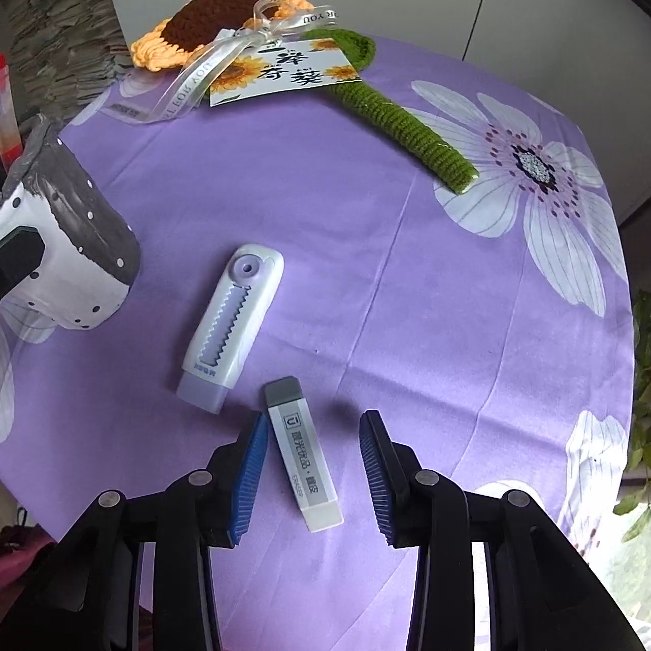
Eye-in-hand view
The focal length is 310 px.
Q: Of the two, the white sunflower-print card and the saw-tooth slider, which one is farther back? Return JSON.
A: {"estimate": "white sunflower-print card"}
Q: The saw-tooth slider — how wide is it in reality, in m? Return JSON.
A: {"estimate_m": 0.025}
